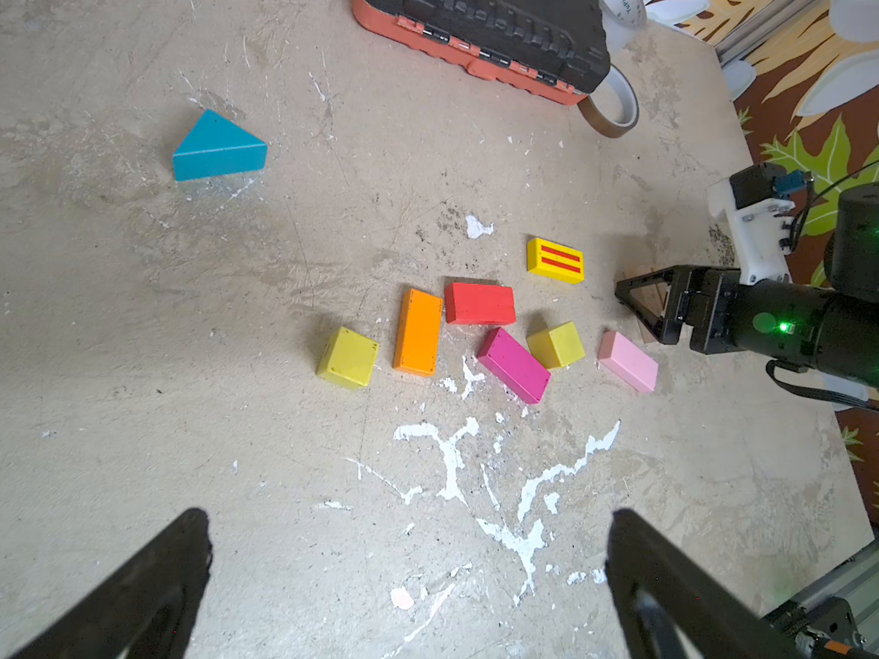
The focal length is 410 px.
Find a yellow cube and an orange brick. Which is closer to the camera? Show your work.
Yellow cube: pixel (352, 352), depth ~ 26.2 cm
Orange brick: pixel (417, 348), depth ~ 30.0 cm
Depths: 26.2 < 30.0
Answer: yellow cube
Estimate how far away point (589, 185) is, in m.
0.45
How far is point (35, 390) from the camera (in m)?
0.22
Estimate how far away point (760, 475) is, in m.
0.45
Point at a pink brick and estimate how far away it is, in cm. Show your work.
Pixel: (505, 355)
Edge pixels: (485, 339), (544, 392)
Apparent size = sqrt((544 - 485)**2 + (392 - 339)**2) = 79 px
Actual size ~ 6.6 cm
Distance = focal length * actual size / apparent size = 410 * 6.6 / 79 = 34.3 cm
